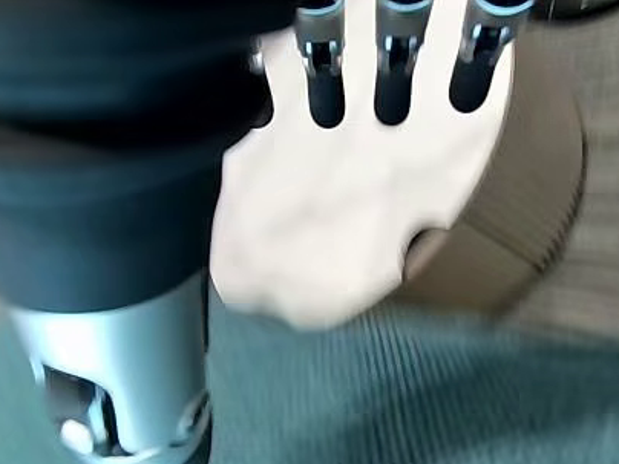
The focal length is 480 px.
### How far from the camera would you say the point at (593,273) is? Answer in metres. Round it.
The depth is 0.62 metres.

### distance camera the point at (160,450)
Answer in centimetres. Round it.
It's roughly 7 centimetres from the lens.

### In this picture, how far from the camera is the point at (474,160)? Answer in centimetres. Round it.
Close to 49 centimetres.

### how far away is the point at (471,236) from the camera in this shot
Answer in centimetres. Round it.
Roughly 53 centimetres from the viewpoint.

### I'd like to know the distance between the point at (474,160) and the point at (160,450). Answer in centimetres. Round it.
Estimated: 47 centimetres.

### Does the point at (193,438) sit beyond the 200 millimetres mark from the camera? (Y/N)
N

